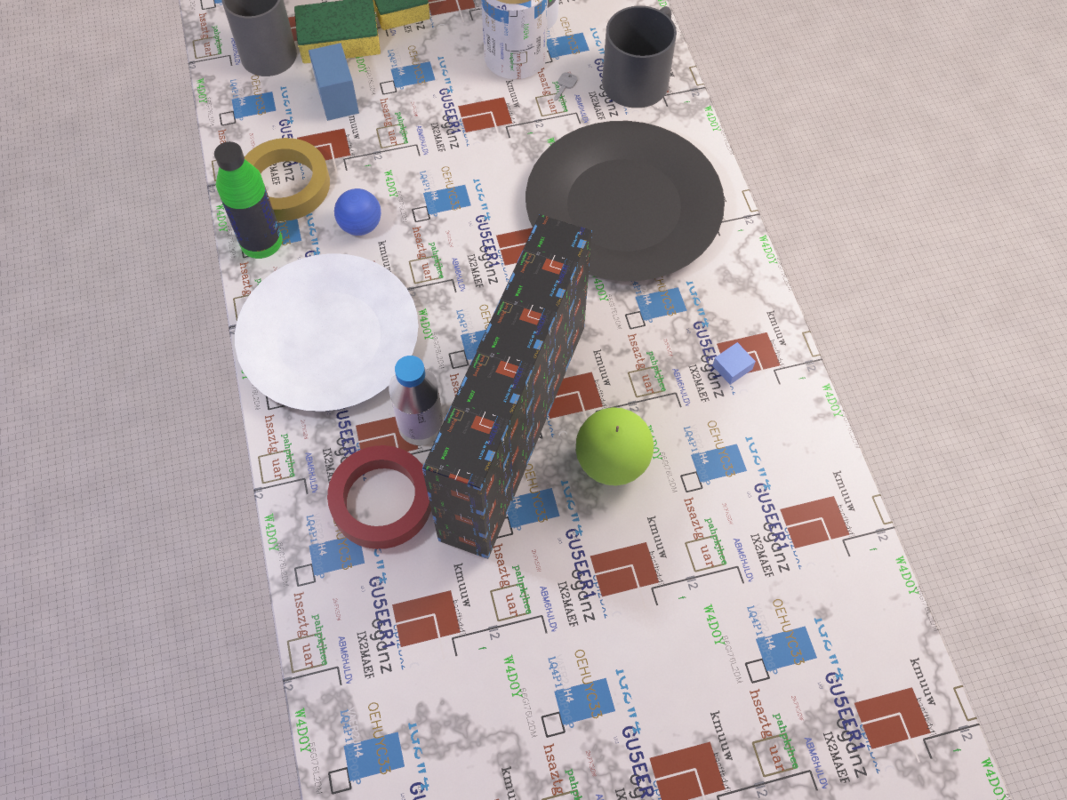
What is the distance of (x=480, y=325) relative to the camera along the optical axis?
129.9 centimetres

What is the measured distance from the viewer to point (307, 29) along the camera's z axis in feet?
4.785

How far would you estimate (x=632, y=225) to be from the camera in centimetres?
135.9

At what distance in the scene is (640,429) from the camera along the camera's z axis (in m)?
1.160

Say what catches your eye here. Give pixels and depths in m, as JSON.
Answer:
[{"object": "mug", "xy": [636, 72], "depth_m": 1.392}, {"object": "box", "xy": [509, 388], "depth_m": 1.042}]

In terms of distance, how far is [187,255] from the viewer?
2140 millimetres

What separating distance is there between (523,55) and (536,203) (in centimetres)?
21.3

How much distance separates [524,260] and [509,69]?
450 mm

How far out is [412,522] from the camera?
1.162 meters

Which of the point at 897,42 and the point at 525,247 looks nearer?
the point at 525,247

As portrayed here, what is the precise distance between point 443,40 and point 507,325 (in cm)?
60.6

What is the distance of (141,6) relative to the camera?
2440mm

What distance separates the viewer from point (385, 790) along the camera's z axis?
1063 millimetres

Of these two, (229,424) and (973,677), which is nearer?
(973,677)

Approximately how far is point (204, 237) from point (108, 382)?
1.131 ft

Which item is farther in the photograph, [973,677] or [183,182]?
[183,182]

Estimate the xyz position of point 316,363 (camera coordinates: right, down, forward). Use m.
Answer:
(-0.249, -0.042, 1.271)

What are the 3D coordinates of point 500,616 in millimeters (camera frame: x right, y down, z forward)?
(-34, 222, 1140)
